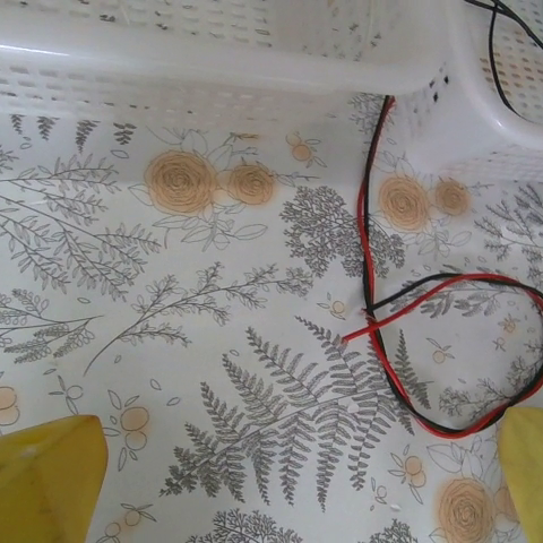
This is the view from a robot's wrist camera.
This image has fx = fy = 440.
- Measure how far the white basket located at [238, 65] is from the gripper's fingertips. Measure in centimetres. Number only.
= 12.8
